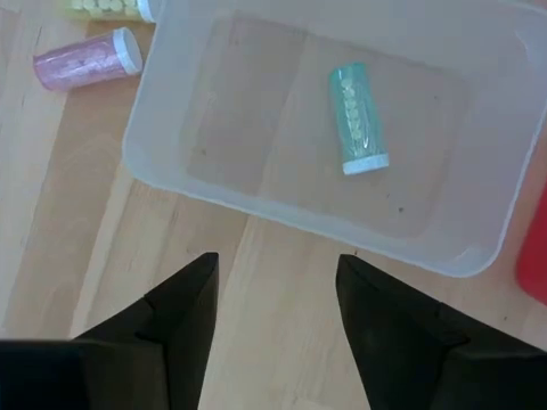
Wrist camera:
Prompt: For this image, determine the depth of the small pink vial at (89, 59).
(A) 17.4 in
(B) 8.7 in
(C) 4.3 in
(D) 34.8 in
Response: B

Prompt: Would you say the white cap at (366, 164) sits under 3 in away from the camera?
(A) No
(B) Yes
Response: A

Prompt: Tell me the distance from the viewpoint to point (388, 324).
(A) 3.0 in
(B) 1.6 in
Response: A

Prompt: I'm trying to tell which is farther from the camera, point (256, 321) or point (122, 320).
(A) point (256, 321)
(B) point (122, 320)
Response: A

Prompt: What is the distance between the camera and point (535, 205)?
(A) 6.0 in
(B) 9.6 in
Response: B

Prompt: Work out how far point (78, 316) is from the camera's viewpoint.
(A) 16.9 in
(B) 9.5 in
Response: B

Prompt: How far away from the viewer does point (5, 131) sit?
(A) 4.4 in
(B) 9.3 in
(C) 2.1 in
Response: B

